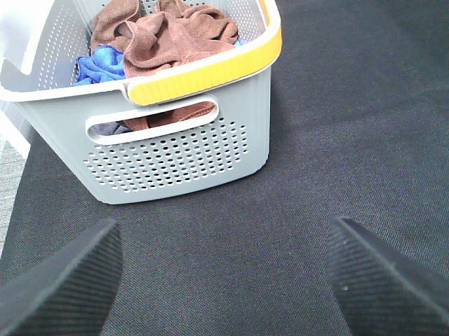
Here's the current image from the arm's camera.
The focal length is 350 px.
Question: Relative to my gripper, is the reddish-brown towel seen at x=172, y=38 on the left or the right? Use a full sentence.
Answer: In the photo, the reddish-brown towel seen at x=172, y=38 is found to the left of the gripper.

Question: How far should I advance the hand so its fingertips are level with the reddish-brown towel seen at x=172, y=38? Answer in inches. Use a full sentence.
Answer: The remaining forward travel before the fingers are even with the reddish-brown towel seen at x=172, y=38 is 16.8 in.

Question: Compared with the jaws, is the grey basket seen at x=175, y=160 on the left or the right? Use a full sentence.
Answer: With the gripper as reference, the grey basket seen at x=175, y=160 sits to the left.

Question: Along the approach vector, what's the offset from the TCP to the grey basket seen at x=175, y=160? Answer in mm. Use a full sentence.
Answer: Only counting the approach direction, the grey basket seen at x=175, y=160 is forward of the fingertip plane by 245 mm.

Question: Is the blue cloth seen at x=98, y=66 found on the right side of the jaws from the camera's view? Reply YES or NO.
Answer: NO

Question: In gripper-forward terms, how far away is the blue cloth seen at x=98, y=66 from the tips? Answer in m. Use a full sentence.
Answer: The forward offset of the blue cloth seen at x=98, y=66 from the gripper's fingertips along the gripper's pointing direction is 0.396 m.

